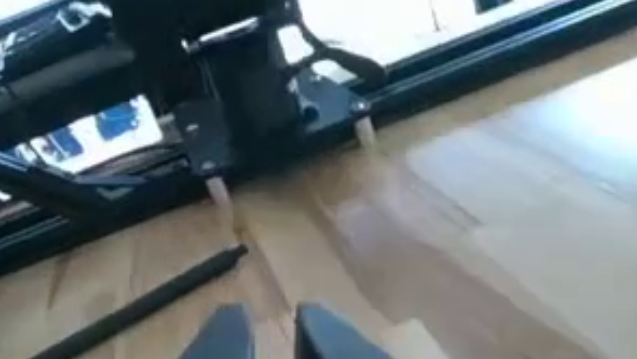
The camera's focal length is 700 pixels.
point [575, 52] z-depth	514mm
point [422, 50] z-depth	571mm
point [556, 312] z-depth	269mm
